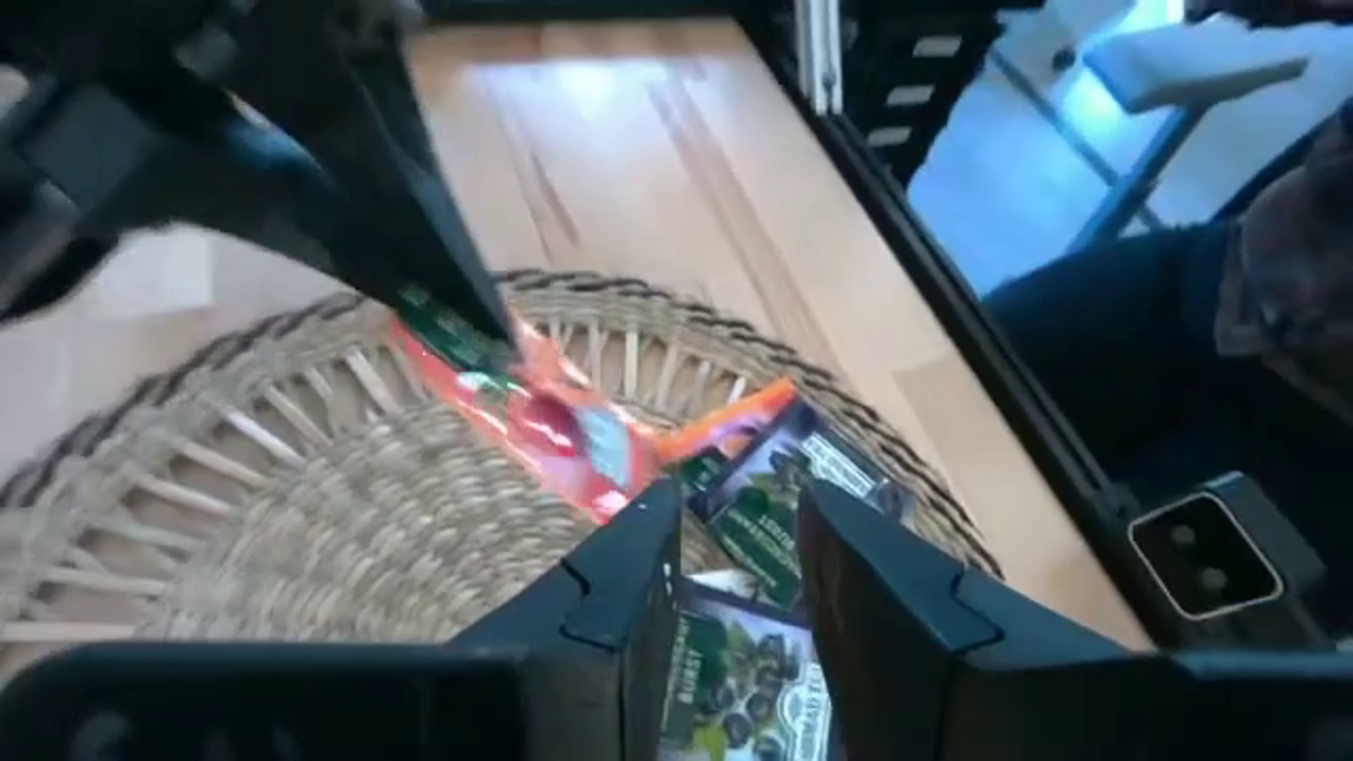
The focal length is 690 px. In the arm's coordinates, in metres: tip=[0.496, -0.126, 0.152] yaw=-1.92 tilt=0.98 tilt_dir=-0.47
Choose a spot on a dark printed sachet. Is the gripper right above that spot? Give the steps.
Dark printed sachet: at (738, 666)
Spot straight below the gripper: (638, 696)
Offset right in the picture ≈ 0.031 m
Offset up in the picture ≈ 0.007 m
Picture right, in the arm's axes = (cos(yaw), sin(yaw)) = (cos(-1.92), sin(-1.92)) = (-0.342, -0.940)
Picture up, in the arm's axes = (-sin(yaw), cos(yaw)) = (0.940, -0.342)
Move = offset right × picture right + offset up × picture up = 0.031 × (-0.342, -0.940) + 0.007 × (0.940, -0.342) = (-0.004, -0.032) m
Target = tip + move = (0.496, -0.126) + (-0.004, -0.032) = (0.492, -0.158) m
Length of the move = √((-0.004)² + (-0.032)²) = 0.032 m
Lined up (within 0.02 m)? 0.032 ≥ 0.02, so no
